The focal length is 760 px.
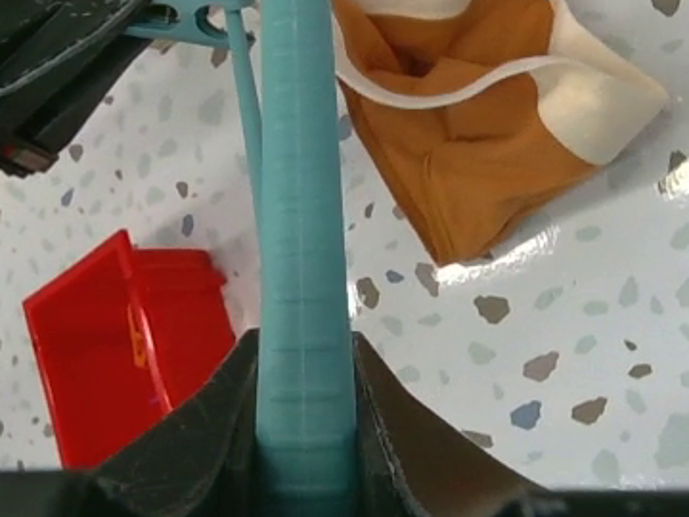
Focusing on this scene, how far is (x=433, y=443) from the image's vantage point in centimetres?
9.4

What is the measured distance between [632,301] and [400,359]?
132 mm

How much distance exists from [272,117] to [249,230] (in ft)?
1.284

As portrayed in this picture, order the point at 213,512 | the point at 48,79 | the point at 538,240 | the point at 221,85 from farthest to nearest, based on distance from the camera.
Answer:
the point at 221,85 > the point at 538,240 > the point at 48,79 > the point at 213,512

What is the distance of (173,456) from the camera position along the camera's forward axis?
0.281 ft

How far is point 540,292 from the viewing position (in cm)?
38.4

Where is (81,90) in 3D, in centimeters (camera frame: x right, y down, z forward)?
(-10.7, -6.8, 30.2)

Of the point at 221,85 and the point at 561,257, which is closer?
the point at 561,257

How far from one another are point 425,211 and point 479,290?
5.1 cm

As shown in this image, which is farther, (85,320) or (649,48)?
(85,320)

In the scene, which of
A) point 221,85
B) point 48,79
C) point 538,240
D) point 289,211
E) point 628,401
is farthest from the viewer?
point 221,85

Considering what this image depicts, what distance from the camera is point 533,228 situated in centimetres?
38.7

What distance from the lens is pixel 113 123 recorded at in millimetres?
579

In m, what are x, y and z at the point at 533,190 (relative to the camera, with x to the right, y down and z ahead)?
(0.088, -0.032, 0.355)

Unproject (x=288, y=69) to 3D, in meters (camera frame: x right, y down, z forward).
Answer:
(-0.008, -0.028, 0.111)

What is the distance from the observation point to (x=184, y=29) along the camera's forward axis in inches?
11.86

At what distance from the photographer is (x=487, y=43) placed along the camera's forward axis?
1.239ft

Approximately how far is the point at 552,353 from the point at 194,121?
29.3cm

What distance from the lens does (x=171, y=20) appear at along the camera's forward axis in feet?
0.985

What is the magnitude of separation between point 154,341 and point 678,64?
0.310m

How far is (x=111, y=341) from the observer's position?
543 millimetres

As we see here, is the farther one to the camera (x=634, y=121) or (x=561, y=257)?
(x=561, y=257)

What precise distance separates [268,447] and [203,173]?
0.448m
